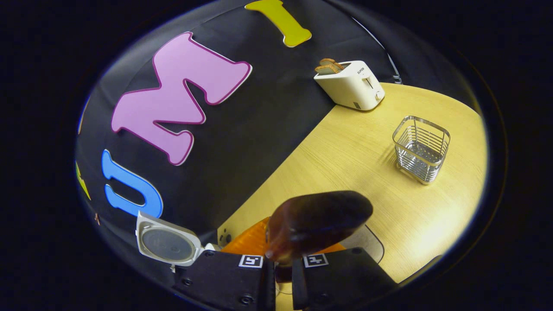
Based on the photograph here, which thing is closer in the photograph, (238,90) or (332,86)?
(238,90)

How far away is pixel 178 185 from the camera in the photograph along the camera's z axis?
1.177ft

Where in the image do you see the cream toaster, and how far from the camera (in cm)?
[350,84], 28.5 cm

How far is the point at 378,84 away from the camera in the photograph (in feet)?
0.896

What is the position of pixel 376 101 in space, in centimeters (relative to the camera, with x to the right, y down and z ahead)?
(29.5, -19.5, 30.3)

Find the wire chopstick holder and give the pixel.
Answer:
(421, 149)

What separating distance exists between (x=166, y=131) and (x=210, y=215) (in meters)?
0.434

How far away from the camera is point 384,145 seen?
0.268 metres

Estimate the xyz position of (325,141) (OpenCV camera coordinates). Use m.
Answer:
(0.159, -0.067, 0.442)

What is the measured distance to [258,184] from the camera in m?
0.549

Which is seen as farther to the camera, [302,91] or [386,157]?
[302,91]

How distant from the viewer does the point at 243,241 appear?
0.086 metres

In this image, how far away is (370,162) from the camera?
28.2 centimetres

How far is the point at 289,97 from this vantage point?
15.64 inches

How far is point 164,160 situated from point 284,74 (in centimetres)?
44.8

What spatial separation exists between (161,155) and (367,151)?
546 mm

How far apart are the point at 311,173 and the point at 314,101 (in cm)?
28.4

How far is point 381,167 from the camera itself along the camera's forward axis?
250mm

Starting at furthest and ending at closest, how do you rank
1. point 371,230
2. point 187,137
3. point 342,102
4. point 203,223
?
1. point 203,223
2. point 342,102
3. point 187,137
4. point 371,230
